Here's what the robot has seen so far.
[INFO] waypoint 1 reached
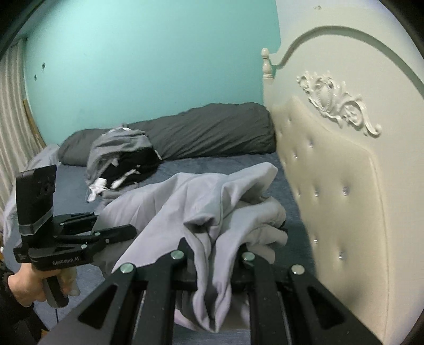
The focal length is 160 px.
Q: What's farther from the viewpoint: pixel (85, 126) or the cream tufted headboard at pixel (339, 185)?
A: pixel (85, 126)
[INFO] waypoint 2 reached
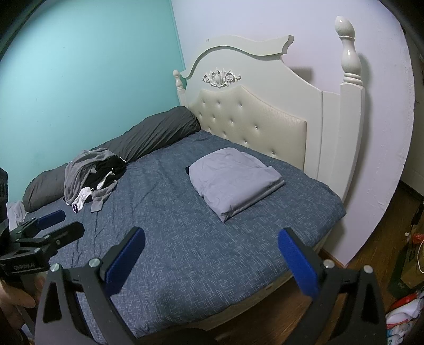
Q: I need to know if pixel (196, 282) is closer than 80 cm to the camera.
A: yes
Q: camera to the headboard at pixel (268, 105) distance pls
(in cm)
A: 59.4
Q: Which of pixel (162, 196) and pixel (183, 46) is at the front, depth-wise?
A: pixel (162, 196)
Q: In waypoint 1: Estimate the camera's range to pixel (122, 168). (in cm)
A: 75.3
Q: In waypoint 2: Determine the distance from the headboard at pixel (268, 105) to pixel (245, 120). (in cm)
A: 18.3
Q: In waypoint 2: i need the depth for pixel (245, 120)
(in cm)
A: 76.5
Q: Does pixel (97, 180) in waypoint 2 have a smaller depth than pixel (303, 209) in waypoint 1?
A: no
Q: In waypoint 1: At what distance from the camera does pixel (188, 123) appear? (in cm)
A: 84.9
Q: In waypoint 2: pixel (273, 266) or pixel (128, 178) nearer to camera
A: pixel (273, 266)
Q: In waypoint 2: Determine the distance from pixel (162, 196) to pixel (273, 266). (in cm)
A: 52.5
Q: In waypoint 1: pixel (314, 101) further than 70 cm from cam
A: no
